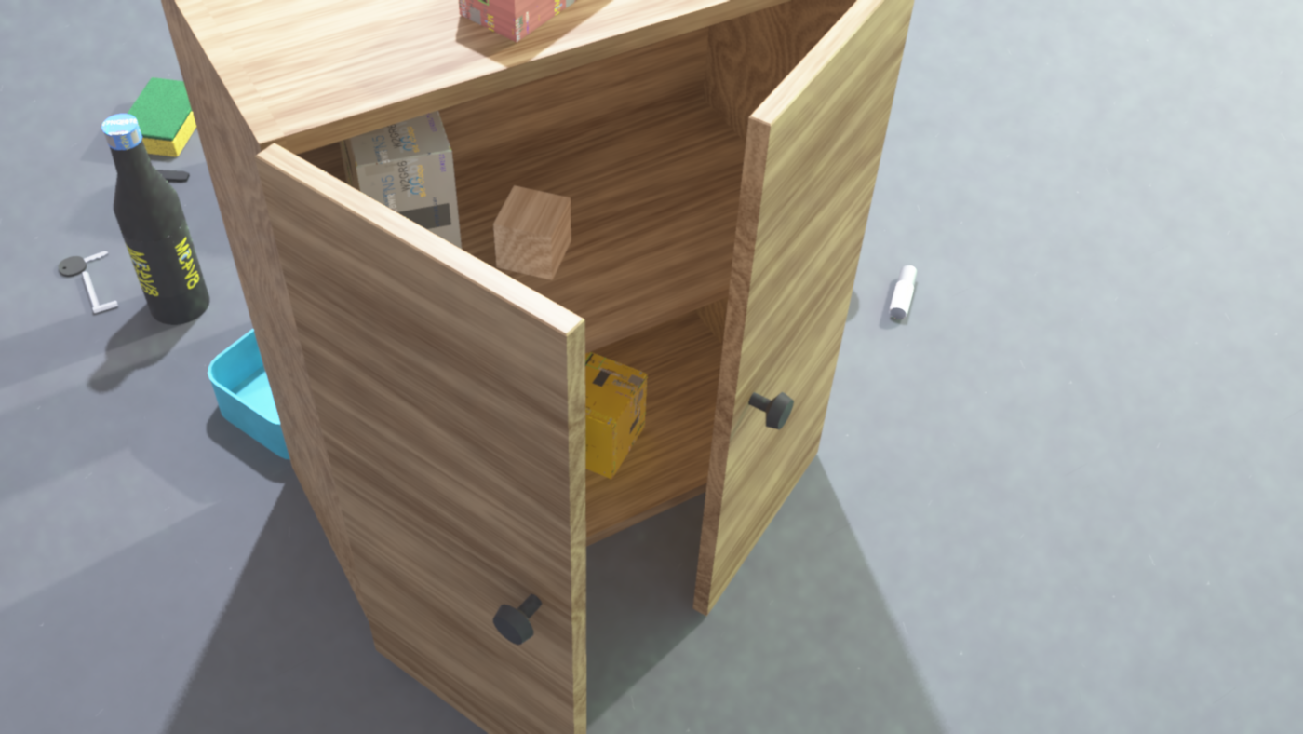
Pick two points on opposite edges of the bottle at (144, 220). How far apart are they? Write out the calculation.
Physical span ≈ 5.8 cm
Opposite edges: (120, 229), (181, 208)
Apparent span = sqrt((181 - 120)^2 + (229 - 208)^2) = 65 px
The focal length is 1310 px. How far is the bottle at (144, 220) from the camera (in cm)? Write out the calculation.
Depth = focal length * physical span / apparent span = 1310 * 5.8 / 65 = 116.9 cm
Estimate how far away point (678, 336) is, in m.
1.324
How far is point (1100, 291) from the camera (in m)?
1.409
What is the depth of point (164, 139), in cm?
147.9
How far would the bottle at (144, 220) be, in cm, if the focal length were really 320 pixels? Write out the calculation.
Depth = focal length * physical span / apparent span = 320 * 5.8 / 65 = 28.6 cm
